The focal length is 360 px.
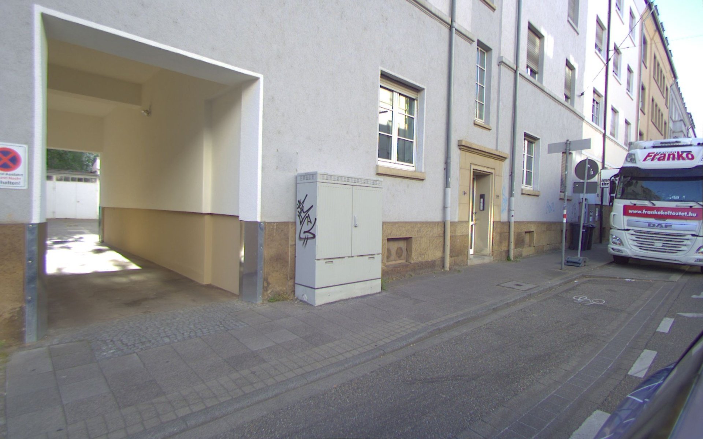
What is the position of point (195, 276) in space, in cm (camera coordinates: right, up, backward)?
(-275, -107, -661)

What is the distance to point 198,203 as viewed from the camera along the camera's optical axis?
6326 mm

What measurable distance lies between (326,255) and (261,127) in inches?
77.9

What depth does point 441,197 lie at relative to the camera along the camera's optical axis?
8.23 meters

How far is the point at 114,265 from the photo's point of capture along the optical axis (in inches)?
304

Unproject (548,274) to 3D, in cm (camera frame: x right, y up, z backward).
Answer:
(455, -129, -820)

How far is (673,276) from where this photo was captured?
353 inches

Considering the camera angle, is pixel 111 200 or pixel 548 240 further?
pixel 548 240

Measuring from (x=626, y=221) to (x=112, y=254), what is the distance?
14230mm

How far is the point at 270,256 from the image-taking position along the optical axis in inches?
205

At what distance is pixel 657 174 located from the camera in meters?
10.3

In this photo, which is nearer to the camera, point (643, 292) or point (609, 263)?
point (643, 292)

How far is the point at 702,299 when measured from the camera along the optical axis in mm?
6595

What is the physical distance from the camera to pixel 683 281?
8500 mm

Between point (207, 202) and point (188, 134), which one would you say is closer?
point (207, 202)

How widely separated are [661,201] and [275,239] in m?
10.9

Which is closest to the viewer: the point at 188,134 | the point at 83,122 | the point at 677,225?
the point at 188,134

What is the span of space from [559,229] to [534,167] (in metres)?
2.91

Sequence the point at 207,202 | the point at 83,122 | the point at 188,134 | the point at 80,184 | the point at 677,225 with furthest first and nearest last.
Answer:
the point at 80,184 > the point at 83,122 > the point at 677,225 > the point at 188,134 > the point at 207,202

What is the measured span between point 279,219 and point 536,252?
33.1 ft

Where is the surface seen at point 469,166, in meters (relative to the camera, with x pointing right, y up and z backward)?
(3.07, 1.16, -9.06)

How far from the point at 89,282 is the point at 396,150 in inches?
234

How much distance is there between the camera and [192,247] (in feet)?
22.2
